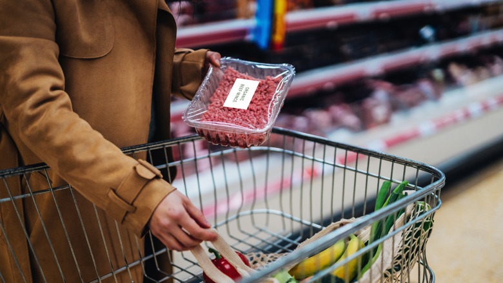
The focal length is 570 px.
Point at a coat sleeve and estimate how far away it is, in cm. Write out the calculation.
Pixel: (187, 72)
Edge pixels: (182, 96), (192, 50)
Size in pixels = √((192 - 182)² + (96 - 50)²) = 47 px
True size ≈ 9.6 cm
Depth = focal length · true size / size in pixels = 570 · 9.6 / 47 = 116.4 cm
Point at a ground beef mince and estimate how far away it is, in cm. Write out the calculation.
Pixel: (238, 115)
Edge pixels: (212, 143), (272, 77)
Size in pixels = √((272 - 212)² + (143 - 77)²) = 89 px
True size ≈ 15.6 cm
Depth = focal length · true size / size in pixels = 570 · 15.6 / 89 = 99.9 cm
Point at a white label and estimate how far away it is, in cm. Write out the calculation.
Pixel: (241, 94)
Edge pixels: (229, 106), (253, 80)
Size in pixels = √((253 - 229)² + (106 - 80)²) = 35 px
True size ≈ 6.5 cm
Depth = focal length · true size / size in pixels = 570 · 6.5 / 35 = 105.9 cm
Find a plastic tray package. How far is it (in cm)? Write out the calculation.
Pixel: (238, 102)
Edge pixels: (196, 129), (294, 68)
Size in pixels = √((294 - 196)² + (129 - 68)²) = 115 px
True size ≈ 20.8 cm
Depth = focal length · true size / size in pixels = 570 · 20.8 / 115 = 103.1 cm
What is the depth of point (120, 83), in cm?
97.2
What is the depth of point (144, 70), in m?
1.02
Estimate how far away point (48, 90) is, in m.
0.81
